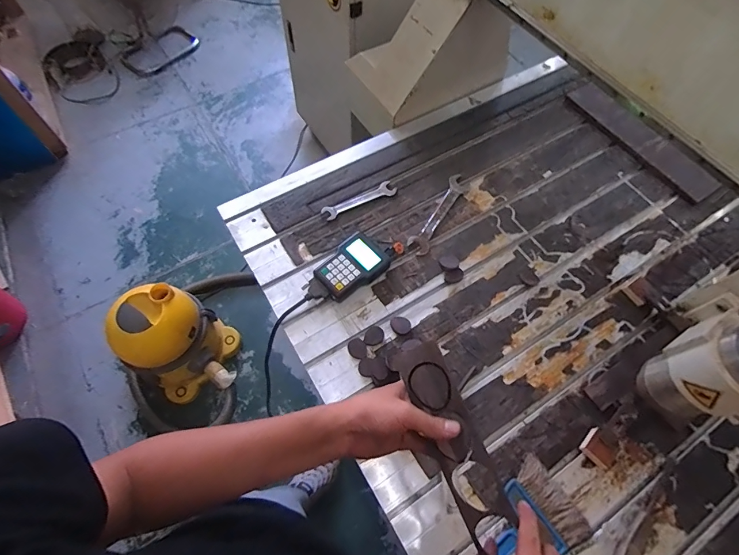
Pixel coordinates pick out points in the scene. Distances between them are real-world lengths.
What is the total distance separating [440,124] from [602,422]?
807 millimetres

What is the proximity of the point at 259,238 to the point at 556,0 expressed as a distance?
0.749m

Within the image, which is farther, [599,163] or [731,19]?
[599,163]

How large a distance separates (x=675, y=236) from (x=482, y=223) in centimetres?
46.4

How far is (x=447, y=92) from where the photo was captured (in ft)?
3.565

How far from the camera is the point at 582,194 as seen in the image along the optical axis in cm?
98.4

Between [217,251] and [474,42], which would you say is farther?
[217,251]

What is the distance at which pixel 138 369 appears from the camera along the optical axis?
50.33 inches

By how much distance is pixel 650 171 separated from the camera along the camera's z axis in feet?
3.360

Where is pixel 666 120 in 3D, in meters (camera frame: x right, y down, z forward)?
(0.486, -0.257, 0.640)

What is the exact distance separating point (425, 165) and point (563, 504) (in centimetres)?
78.0

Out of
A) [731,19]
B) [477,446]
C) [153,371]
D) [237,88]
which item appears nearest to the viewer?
[731,19]

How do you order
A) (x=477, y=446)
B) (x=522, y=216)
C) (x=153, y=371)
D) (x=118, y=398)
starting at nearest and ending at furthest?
(x=477, y=446)
(x=522, y=216)
(x=153, y=371)
(x=118, y=398)

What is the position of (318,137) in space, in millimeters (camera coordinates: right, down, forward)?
(-268, -734, 2059)

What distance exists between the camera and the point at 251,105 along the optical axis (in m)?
2.191

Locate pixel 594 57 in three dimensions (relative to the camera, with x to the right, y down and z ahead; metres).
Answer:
(0.408, -0.399, 0.709)

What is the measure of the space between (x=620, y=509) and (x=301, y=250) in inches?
30.67

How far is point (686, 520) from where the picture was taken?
26.50 inches

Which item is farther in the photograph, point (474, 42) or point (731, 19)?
point (474, 42)

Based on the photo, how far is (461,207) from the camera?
95.3 centimetres

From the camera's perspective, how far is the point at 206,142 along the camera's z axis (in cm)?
202.9

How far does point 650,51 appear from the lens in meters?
0.632

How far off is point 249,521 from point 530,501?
490 mm
